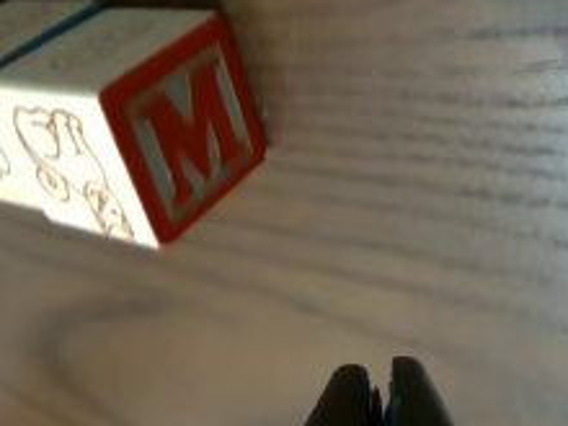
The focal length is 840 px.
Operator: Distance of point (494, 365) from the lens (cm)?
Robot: 15.4
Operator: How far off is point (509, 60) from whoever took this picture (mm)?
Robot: 112
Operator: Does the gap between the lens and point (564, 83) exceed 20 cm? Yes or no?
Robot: No.
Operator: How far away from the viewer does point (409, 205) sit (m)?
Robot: 0.142
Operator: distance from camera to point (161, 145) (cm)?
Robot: 13.5
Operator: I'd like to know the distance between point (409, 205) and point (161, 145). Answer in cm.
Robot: 4.2
